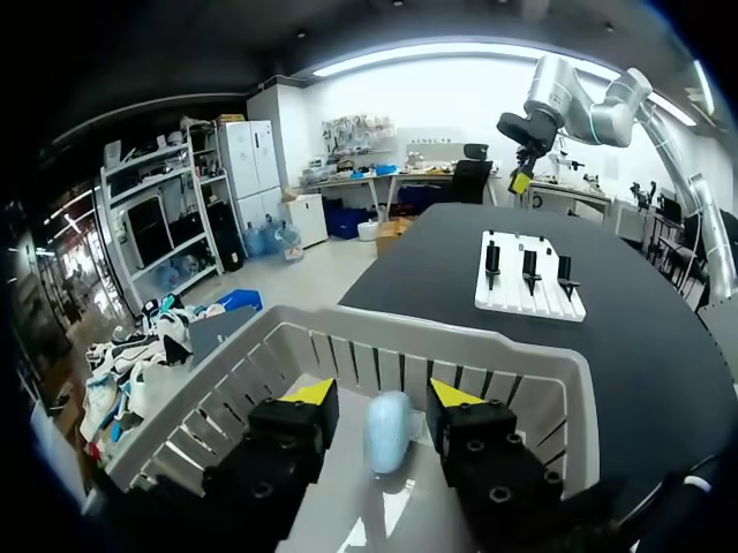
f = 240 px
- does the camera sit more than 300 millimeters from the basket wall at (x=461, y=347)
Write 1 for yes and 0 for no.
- 0
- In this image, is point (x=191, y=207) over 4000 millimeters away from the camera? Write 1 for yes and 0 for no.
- 0
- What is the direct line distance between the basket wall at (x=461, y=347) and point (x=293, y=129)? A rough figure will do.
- 4101 millimeters
